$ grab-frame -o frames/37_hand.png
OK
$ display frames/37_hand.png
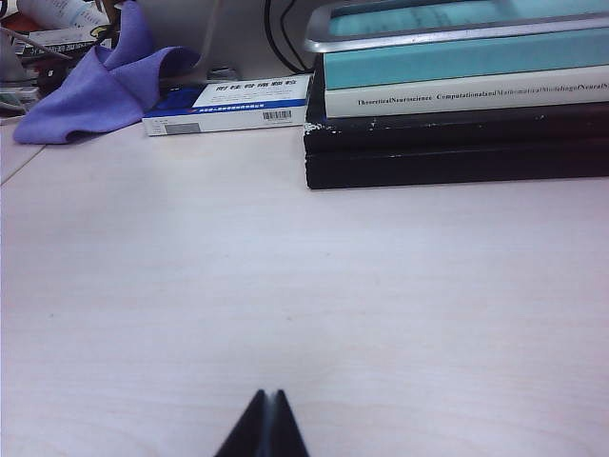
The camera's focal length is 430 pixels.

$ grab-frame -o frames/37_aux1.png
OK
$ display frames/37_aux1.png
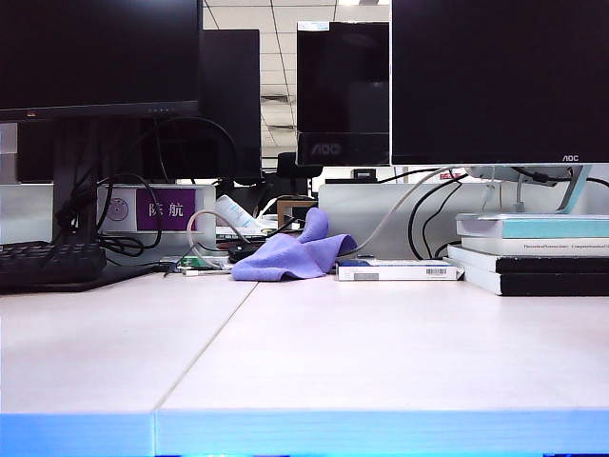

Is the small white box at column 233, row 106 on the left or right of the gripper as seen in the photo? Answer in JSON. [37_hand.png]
{"answer": "left"}
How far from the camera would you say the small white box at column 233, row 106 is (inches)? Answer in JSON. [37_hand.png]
{"answer_in": 19.0}
